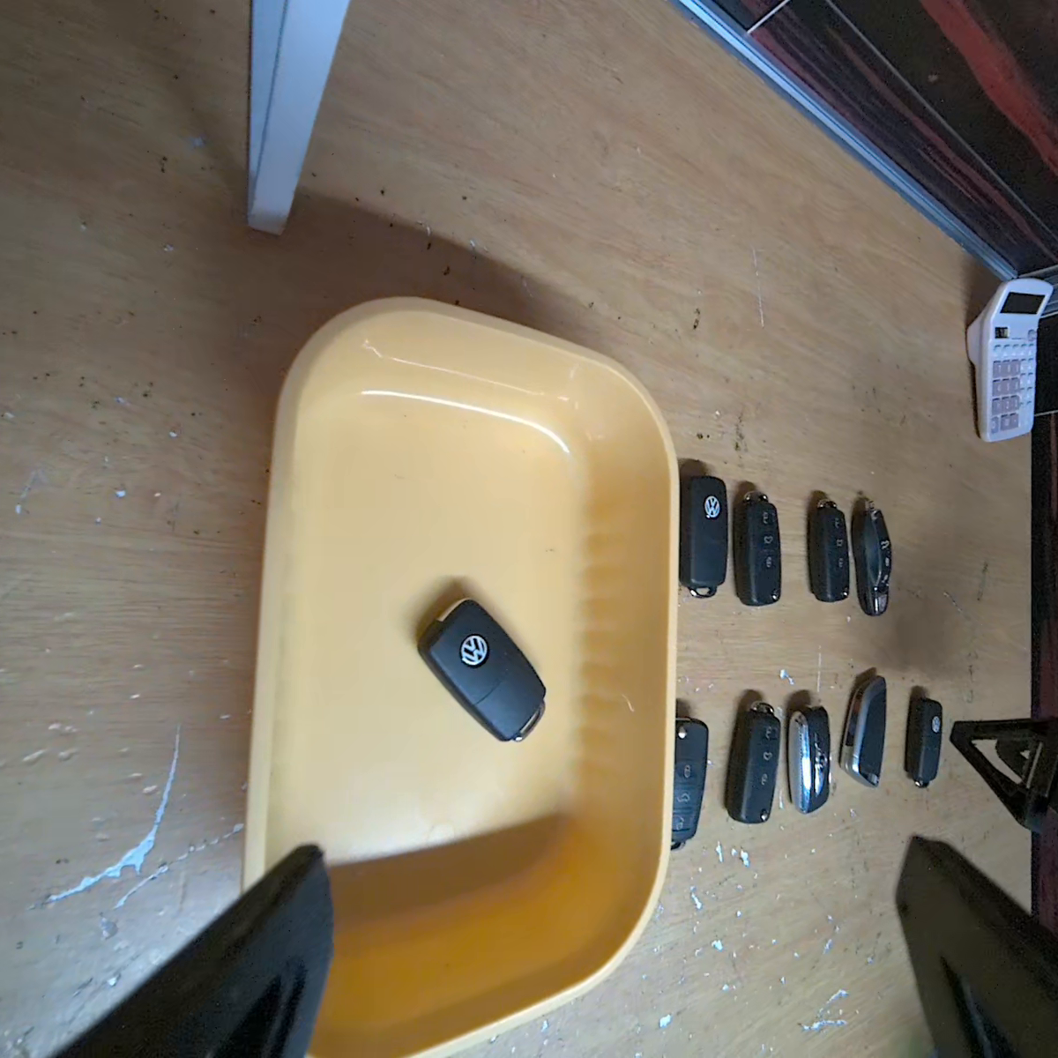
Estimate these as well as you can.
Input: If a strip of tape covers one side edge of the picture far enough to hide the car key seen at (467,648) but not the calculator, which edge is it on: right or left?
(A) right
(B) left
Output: (B)
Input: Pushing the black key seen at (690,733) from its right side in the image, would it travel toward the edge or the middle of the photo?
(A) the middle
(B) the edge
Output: (A)
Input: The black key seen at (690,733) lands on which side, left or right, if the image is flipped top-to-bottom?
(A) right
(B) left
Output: (A)
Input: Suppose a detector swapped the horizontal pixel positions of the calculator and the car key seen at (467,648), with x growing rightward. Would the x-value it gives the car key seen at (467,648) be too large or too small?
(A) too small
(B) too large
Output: (B)
